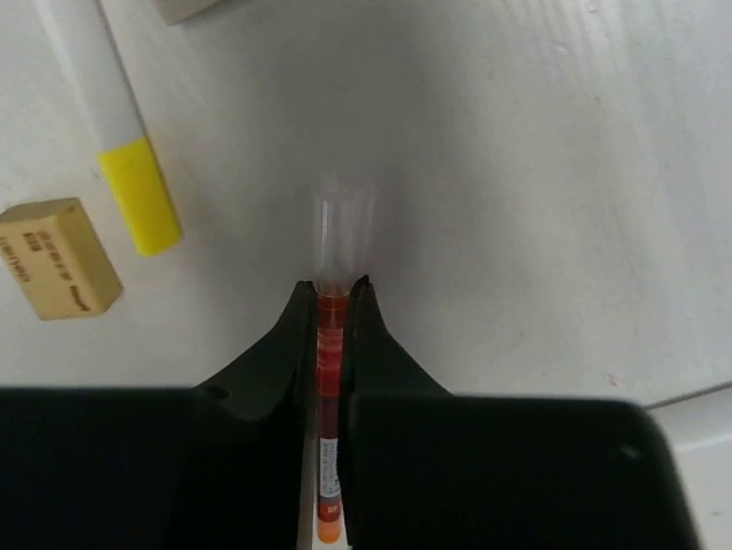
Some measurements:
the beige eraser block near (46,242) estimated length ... 1.4in
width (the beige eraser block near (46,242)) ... 1.0in
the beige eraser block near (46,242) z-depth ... 5.5in
